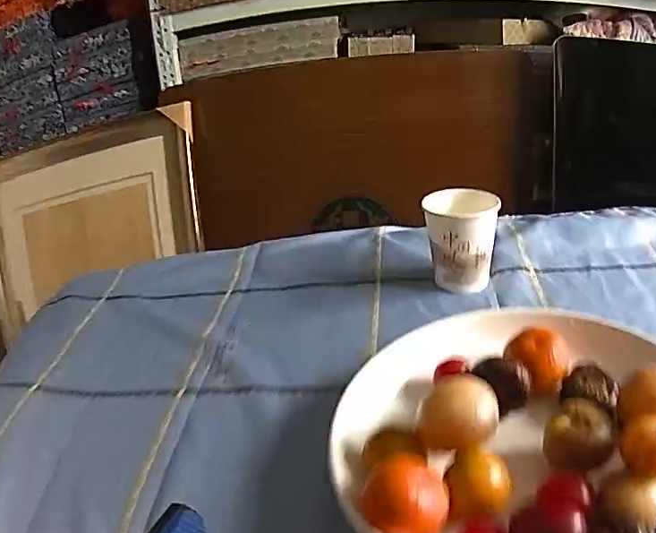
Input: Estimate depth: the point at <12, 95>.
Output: Approx. 54.1 in
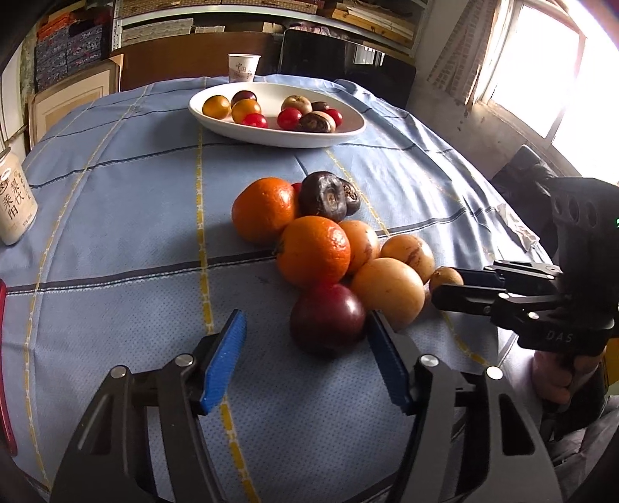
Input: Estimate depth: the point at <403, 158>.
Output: Approx. 13.3 in
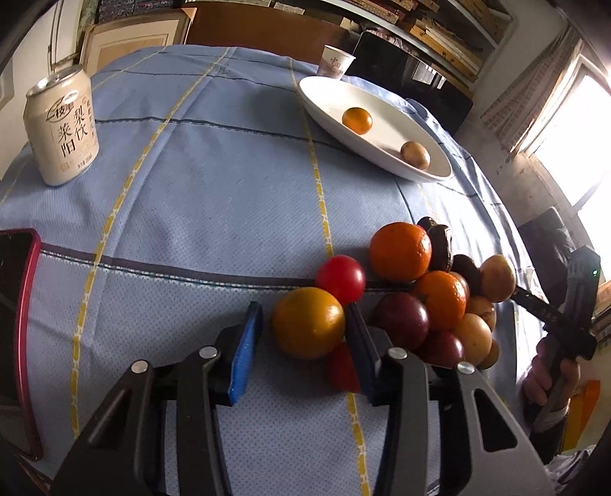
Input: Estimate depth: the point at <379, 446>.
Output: Approx. 3.8 in
